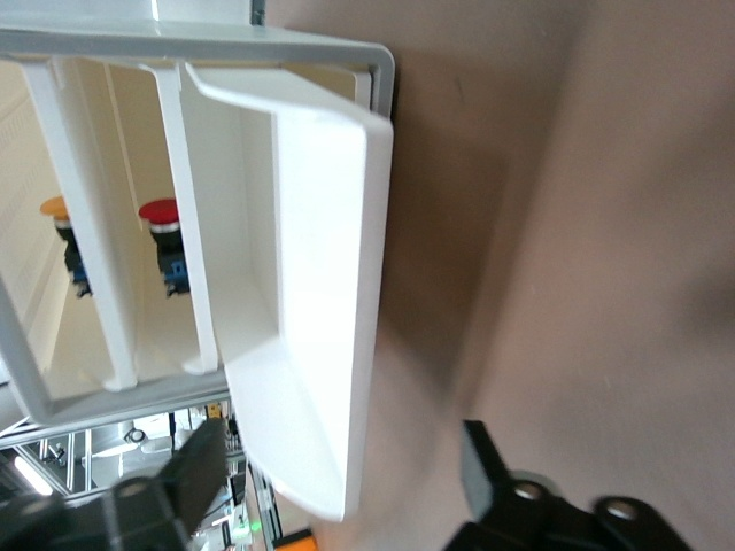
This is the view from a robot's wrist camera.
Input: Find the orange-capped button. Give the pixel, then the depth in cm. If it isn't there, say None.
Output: (60, 223), 33.6 cm
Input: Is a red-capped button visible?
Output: yes
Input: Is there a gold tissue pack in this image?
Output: no
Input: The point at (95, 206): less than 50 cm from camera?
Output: yes
